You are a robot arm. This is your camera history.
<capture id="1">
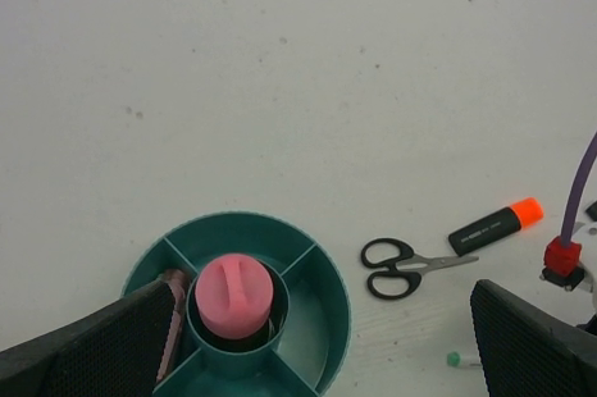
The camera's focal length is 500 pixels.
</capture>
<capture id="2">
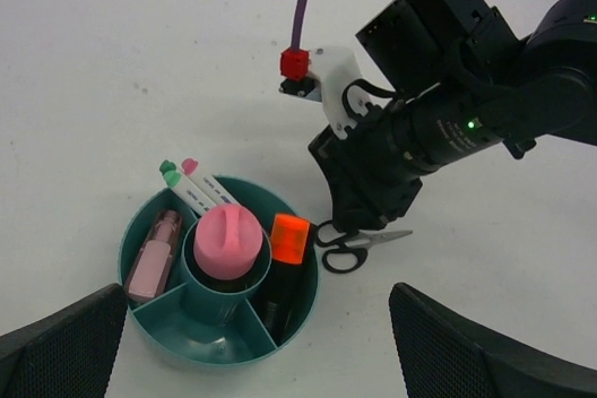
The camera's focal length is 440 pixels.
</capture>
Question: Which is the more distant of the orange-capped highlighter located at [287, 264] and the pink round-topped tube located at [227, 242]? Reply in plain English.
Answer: In this photo, of the orange-capped highlighter located at [287, 264] and the pink round-topped tube located at [227, 242], the more distant one is the orange-capped highlighter.

